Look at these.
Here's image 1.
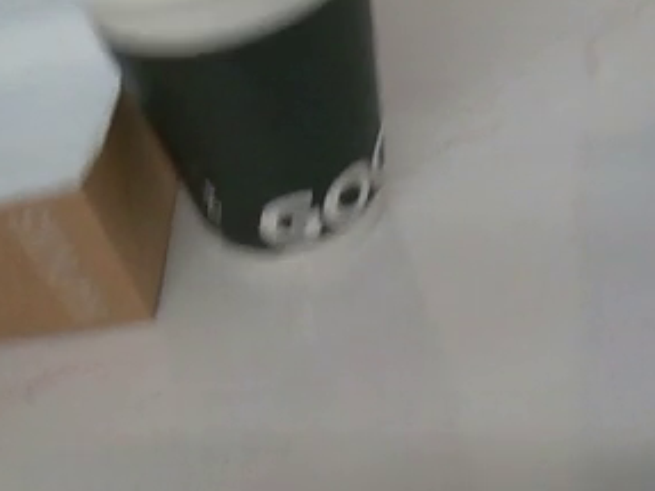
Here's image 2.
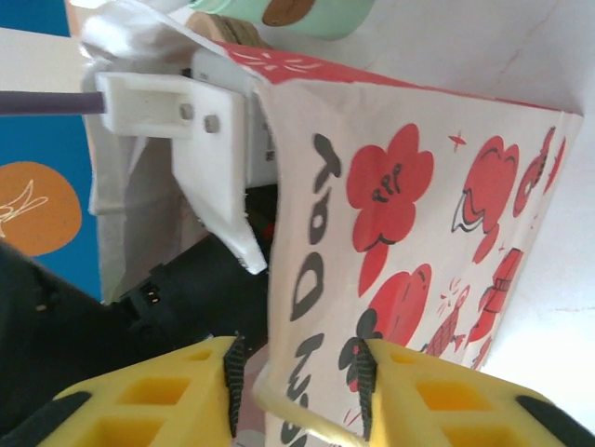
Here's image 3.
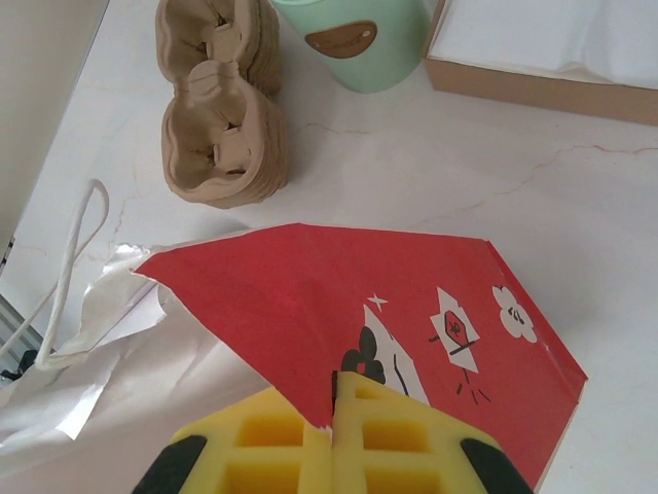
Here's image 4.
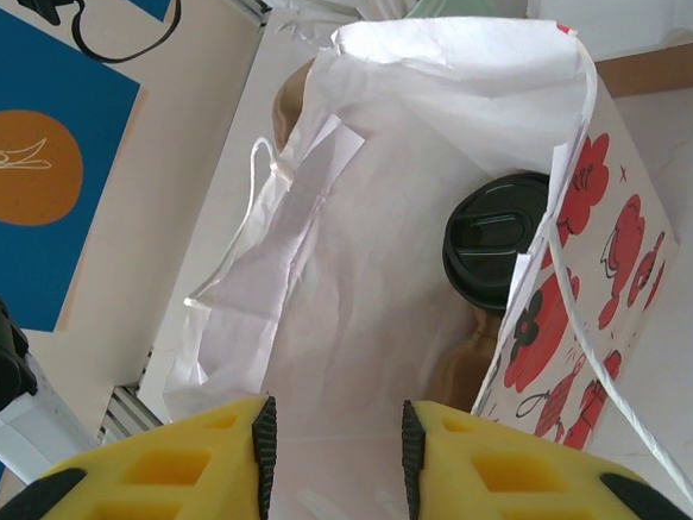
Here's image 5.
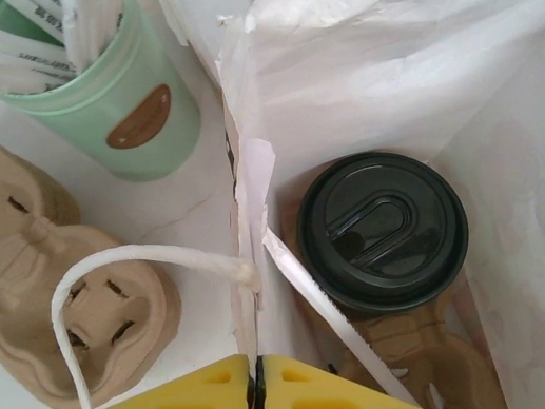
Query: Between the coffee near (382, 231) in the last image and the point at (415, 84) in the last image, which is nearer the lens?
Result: The nearer one is the point at (415, 84) in the last image.
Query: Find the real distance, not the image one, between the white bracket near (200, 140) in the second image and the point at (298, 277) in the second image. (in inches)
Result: Just about 2.5 inches.
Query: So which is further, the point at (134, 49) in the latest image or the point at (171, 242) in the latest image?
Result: The point at (171, 242) in the latest image sits farther back.
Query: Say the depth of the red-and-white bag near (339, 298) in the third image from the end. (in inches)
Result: 4.4 inches, roughly.
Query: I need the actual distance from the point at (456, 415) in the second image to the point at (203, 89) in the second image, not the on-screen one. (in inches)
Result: That's roughly 4.3 inches.
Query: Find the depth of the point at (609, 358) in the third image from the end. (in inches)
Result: Depth: 11.5 inches.
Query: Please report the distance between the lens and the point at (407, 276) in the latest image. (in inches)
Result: Maybe 8.2 inches.
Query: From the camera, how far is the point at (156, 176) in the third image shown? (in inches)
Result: Estimated at 19.8 inches.
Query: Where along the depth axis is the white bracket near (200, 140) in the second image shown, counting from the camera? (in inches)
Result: 5.0 inches, roughly.
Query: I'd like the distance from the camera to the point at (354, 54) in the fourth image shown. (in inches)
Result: It's about 8.2 inches away.
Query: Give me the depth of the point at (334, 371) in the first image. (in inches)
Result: I'd estimate 10.4 inches.
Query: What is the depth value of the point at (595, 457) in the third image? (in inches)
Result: It's about 11.4 inches away.
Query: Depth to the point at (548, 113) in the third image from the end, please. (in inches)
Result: 12.8 inches from the camera.
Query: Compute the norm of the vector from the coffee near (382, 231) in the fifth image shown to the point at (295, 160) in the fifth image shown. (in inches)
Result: Straight line: 2.3 inches.
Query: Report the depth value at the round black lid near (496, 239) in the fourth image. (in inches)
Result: 11.0 inches from the camera.
